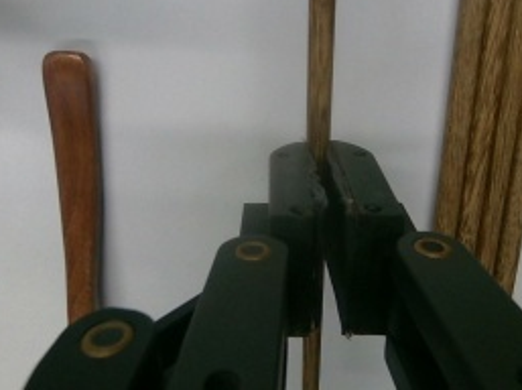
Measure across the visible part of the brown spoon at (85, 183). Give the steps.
Real size ≈ 1.2 cm
Edge pixels: (60, 187), (101, 182)
Size in pixels = sqrt((101 - 60)^2 + (187 - 182)^2) = 41 px
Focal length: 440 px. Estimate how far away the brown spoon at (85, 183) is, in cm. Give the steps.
Depth = focal length * real size / size in pixels = 440 * 1.2 / 41 = 12.9 cm
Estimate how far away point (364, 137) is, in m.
0.138
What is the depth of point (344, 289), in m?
0.080
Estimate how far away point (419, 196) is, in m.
0.140
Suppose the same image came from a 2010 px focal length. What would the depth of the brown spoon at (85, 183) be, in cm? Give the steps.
Depth = focal length * real size / size in pixels = 2010 * 1.2 / 41 = 58.8 cm
